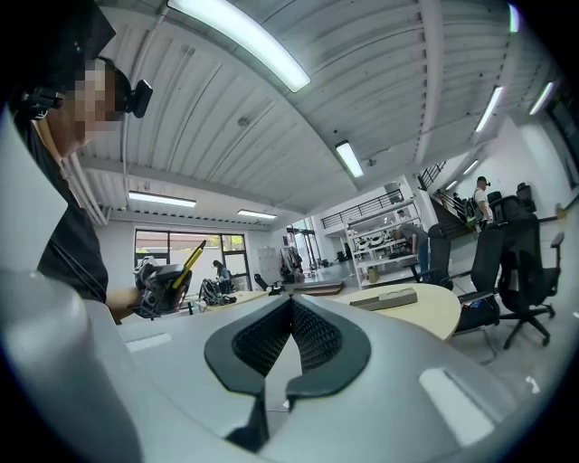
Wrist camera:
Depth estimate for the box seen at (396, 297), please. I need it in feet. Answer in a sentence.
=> Seen from the camera, the box seen at (396, 297) lies at a depth of 2.3 ft.
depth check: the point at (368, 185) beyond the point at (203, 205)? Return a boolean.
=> True
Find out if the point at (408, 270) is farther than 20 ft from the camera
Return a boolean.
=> False
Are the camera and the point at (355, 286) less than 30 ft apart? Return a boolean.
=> True
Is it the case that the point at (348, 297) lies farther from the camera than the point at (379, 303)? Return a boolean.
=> True
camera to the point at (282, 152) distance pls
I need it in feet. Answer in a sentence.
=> Relative to the camera, the point at (282, 152) sits at a depth of 6.9 ft.
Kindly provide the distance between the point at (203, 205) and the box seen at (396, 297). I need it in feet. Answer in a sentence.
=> The estimated distance from the box seen at (396, 297) to the point at (203, 205) is 12.9 ft.
